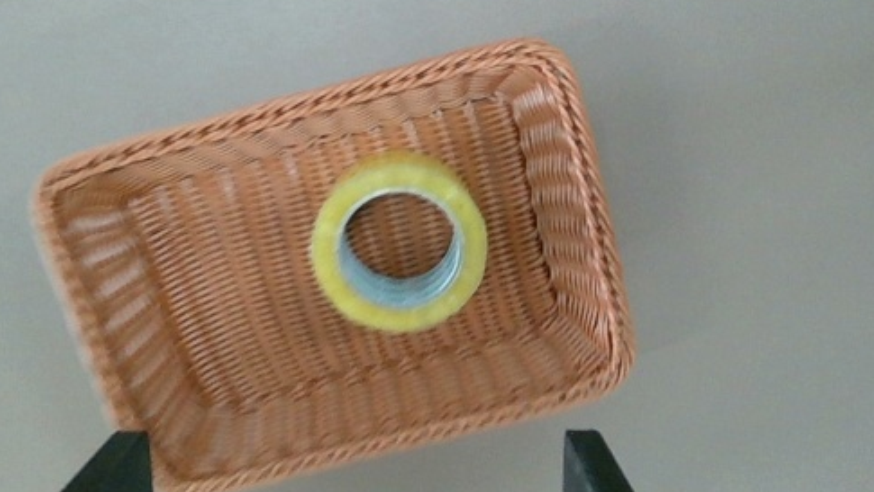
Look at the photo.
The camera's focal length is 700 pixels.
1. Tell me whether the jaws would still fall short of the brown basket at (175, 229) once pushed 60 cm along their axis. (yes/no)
No.
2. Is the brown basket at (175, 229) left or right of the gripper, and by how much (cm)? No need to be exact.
Left: 15 cm.
